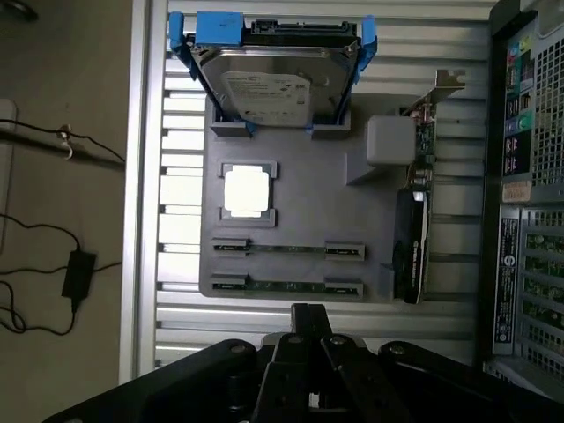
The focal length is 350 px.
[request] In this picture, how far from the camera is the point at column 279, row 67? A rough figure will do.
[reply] 22 cm.
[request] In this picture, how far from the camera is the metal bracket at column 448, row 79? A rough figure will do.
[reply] 22 cm.
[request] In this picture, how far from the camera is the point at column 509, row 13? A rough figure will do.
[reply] 30 cm.
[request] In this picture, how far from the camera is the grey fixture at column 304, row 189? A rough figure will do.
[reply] 34 cm.
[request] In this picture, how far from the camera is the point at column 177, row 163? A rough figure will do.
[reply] 36 cm.
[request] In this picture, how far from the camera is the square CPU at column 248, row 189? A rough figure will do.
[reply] 33 cm.
